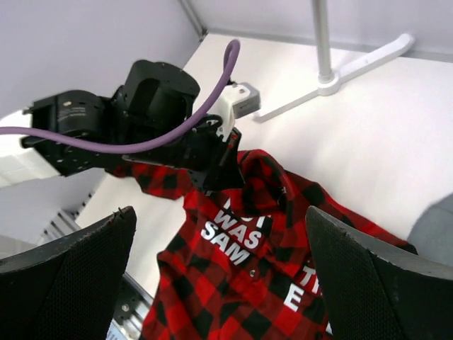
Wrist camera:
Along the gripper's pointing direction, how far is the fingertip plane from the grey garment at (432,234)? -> 4.8 inches
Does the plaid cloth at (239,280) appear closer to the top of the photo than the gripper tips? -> no
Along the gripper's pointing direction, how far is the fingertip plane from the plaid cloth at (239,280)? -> 3.7 inches
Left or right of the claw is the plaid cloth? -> right
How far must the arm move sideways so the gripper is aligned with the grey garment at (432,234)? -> right by 12.9 inches
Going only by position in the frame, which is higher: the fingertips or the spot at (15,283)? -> the fingertips
